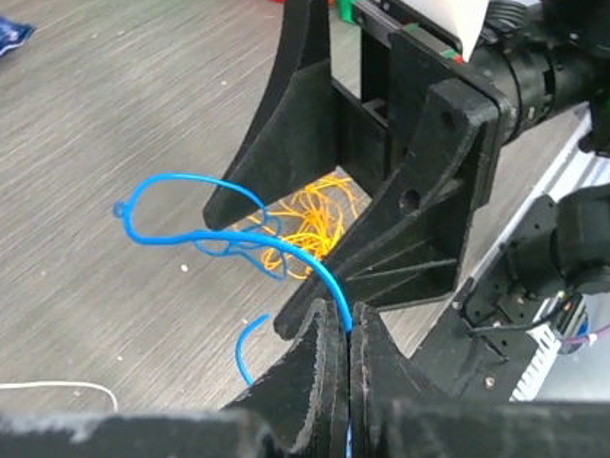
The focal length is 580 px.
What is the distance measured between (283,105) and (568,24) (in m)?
0.127

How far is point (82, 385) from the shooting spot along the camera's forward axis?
39.8 cm

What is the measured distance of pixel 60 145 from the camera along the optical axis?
0.443 m

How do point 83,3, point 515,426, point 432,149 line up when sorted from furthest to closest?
point 83,3 → point 432,149 → point 515,426

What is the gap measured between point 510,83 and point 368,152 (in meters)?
0.071

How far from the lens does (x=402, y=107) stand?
23.1 centimetres

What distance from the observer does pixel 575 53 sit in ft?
0.833

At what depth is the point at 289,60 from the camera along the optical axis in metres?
0.258

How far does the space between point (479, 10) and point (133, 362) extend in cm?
32.8

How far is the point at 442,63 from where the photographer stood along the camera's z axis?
20.0 centimetres

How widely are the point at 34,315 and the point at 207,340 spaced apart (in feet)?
0.389

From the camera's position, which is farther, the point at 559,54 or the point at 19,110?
the point at 19,110

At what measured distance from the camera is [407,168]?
0.677 feet

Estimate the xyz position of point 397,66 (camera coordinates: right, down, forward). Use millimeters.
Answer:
(36, -63, 221)

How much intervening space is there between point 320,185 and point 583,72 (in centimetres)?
28.8

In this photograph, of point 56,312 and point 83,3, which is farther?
point 83,3

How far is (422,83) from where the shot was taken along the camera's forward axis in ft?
0.703

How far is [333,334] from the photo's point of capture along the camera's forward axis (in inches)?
4.37

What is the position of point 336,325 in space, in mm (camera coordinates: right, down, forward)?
(7, 20, 117)

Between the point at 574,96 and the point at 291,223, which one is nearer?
the point at 574,96

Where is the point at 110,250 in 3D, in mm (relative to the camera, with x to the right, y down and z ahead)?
(-141, 16, 433)

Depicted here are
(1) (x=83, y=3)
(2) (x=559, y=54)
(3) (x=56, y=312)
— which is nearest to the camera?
(2) (x=559, y=54)

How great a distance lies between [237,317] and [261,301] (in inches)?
0.97
